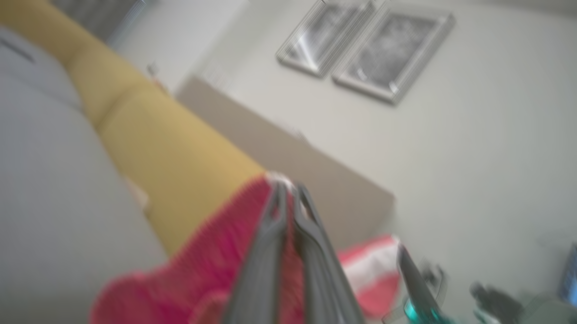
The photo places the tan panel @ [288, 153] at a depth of 1.00 metres.
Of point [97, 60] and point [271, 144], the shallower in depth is point [271, 144].
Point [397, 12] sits 1.32 metres from the camera.
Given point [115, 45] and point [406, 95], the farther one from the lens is point [115, 45].
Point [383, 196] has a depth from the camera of 0.77 metres.
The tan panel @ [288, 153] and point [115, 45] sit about 2.81 metres from each other.
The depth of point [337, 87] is 1.34 metres.
